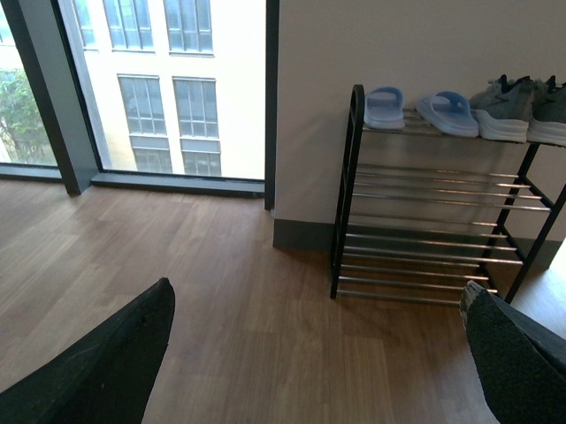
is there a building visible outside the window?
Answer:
yes, there is
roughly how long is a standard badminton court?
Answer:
about 13.4 metres
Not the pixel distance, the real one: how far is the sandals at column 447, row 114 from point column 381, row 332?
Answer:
527 millimeters.
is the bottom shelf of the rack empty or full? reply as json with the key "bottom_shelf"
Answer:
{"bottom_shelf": "empty"}
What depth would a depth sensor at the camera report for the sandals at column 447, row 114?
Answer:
750 millimeters.
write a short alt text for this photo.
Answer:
a black metal rack with footwear on top stands against a wall in a room with a wood-look floor and a big window.
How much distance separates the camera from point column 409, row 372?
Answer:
774 millimeters.
